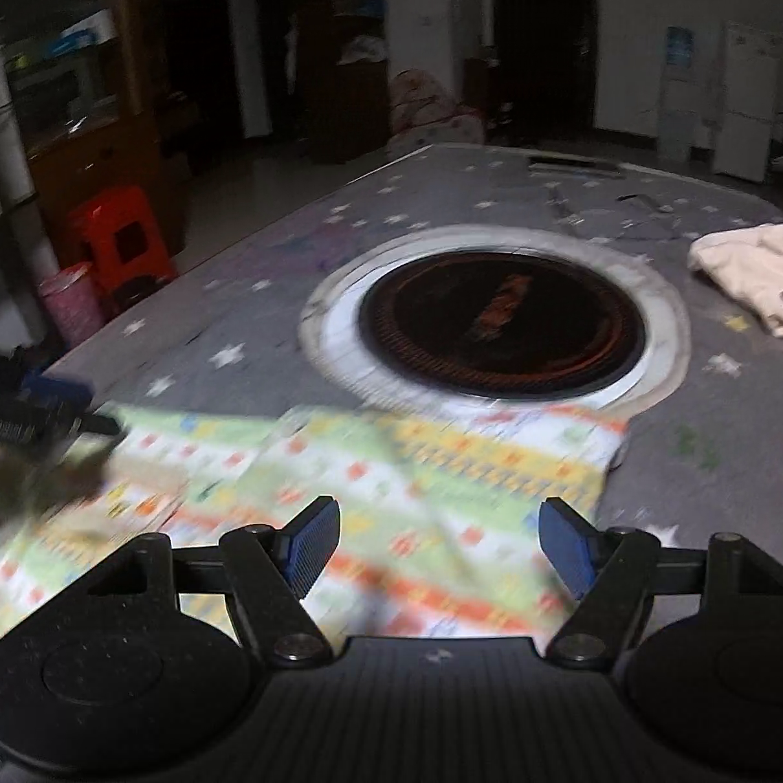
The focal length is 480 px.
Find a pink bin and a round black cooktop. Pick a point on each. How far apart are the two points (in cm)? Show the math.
Pink bin: pixel (70, 293), depth ≈ 133.9 cm
Round black cooktop: pixel (476, 323), depth ≈ 36.9 cm
Offset in the image plane ≈ 139.3 cm
Depth offset = 133.9 - 36.9 = 97.0 cm
Total distance = √(offset in the image plane² + depth offset²) = √(139.3² + 97.0²) = 169.7 cm
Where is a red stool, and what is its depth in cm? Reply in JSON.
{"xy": [116, 226], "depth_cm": 152.9}
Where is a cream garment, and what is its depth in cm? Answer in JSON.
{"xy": [767, 267], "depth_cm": 36.4}
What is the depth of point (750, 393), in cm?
28.8
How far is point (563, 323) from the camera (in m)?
0.367
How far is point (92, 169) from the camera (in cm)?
155.2
